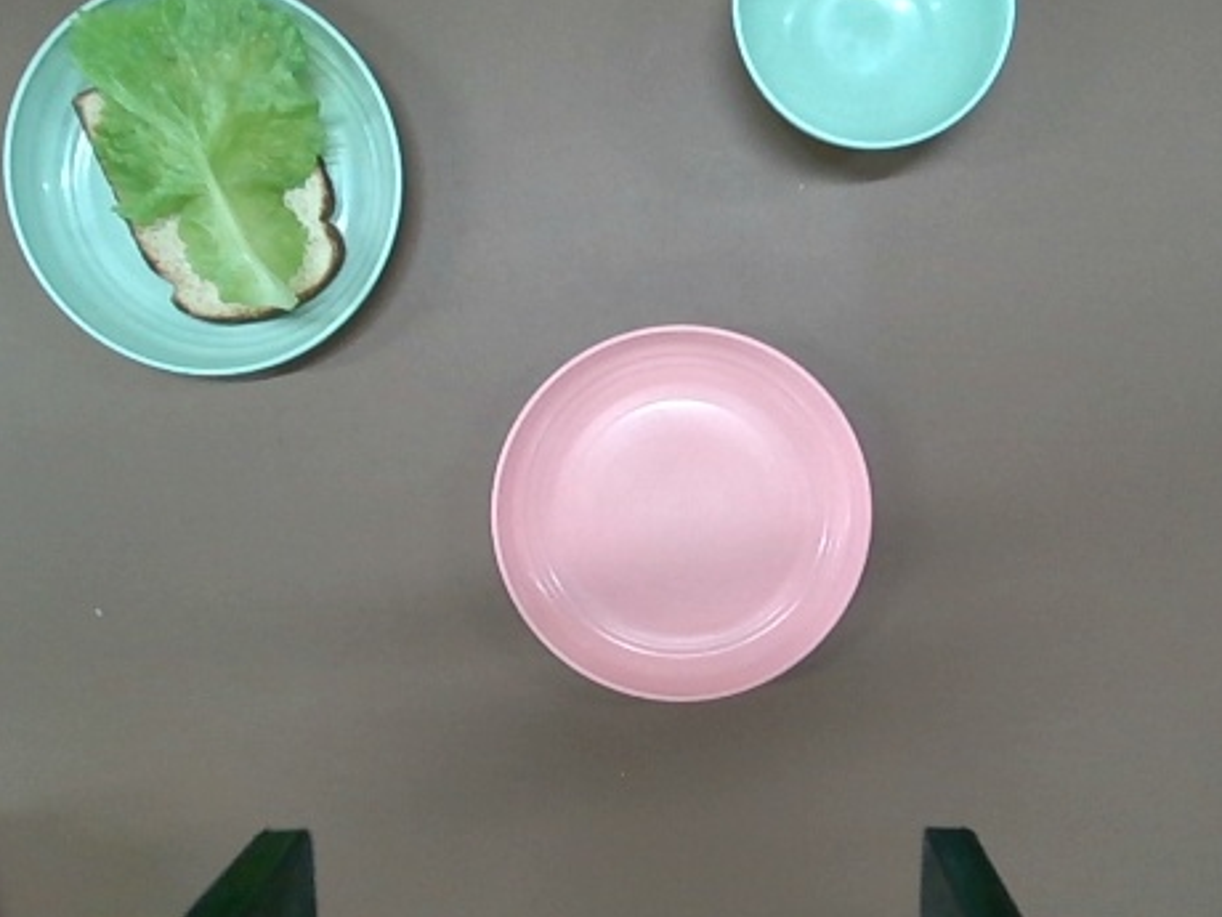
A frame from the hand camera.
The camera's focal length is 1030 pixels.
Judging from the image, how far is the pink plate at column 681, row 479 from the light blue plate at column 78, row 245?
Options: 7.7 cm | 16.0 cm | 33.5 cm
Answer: 33.5 cm
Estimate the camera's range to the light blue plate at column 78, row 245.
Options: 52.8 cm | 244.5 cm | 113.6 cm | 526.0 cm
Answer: 52.8 cm
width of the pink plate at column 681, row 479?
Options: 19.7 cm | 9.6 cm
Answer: 19.7 cm
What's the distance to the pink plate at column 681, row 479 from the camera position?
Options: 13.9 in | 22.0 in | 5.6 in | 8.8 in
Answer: 22.0 in
